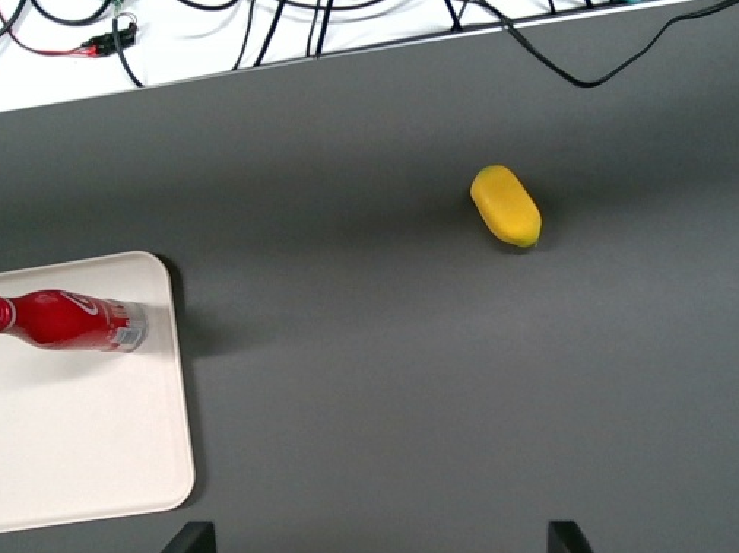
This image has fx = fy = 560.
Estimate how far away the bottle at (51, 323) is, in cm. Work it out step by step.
Actual size ≈ 4.7 cm
Endpoints: (48, 347), (56, 291)
Size in the image = √((56 − 48)² + (347 − 291)²) = 57 px
Distance = focal length × actual size ÷ size in the image = 560 × 4.7 ÷ 57 = 46.2 cm
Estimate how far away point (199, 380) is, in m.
0.579
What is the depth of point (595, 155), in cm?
56.8
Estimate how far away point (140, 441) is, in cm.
57.8
